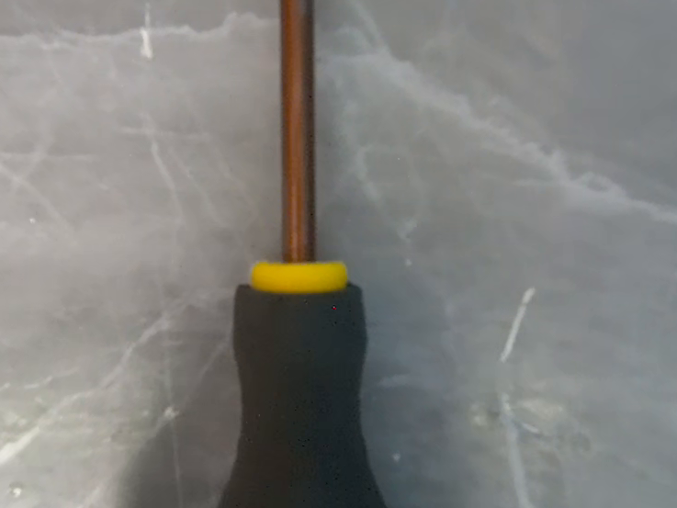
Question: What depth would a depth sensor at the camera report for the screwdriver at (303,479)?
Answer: 83 mm.

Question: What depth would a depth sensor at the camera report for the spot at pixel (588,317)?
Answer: 101 mm.

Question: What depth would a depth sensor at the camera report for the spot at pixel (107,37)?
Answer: 92 mm.

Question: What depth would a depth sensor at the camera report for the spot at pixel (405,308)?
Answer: 100 mm.

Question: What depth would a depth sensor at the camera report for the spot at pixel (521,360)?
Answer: 102 mm.

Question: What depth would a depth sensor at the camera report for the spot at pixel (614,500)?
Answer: 105 mm.

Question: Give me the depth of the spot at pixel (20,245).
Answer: 96 mm.

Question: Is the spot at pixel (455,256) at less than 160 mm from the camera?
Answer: Yes.

